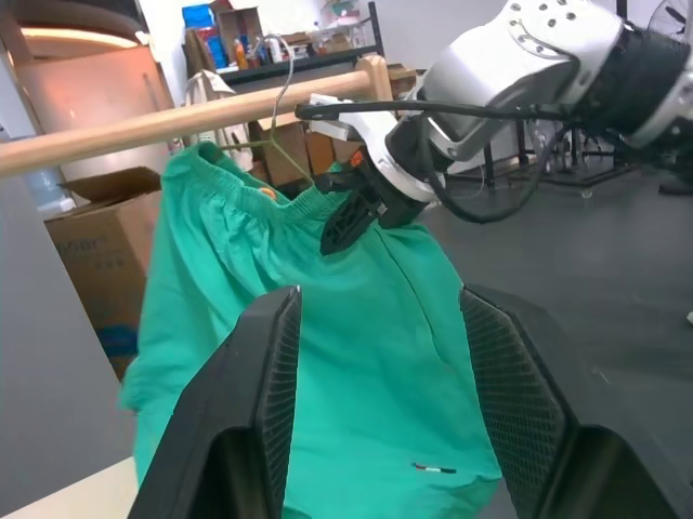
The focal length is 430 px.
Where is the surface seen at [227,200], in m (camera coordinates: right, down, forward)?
(-0.101, -0.053, 0.363)

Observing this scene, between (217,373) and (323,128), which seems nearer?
(217,373)

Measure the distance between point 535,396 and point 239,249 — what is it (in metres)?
0.317

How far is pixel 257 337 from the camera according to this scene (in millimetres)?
76

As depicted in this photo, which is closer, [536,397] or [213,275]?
[536,397]

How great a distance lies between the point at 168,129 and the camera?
353 mm

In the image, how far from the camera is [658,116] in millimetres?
271

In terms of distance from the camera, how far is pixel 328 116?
304 millimetres

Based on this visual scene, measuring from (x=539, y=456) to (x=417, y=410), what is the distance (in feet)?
1.015

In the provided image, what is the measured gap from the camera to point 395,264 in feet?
1.153

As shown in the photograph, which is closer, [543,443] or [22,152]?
[543,443]

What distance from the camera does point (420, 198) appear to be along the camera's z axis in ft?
1.002

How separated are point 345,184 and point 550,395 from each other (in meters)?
0.263

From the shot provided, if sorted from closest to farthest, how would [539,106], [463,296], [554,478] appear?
[554,478] < [463,296] < [539,106]

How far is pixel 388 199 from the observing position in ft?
1.025

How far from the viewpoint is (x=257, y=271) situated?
360 mm

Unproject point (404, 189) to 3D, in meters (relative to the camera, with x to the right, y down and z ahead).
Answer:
(0.040, -0.052, 0.301)

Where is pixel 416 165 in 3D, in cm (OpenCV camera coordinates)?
(4.7, -6.7, 29.4)

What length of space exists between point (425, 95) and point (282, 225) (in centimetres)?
15.2

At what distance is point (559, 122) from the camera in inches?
11.48

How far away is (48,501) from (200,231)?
306 mm

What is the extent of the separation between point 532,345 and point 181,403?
5.7 cm

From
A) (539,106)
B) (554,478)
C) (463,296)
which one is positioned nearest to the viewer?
(554,478)
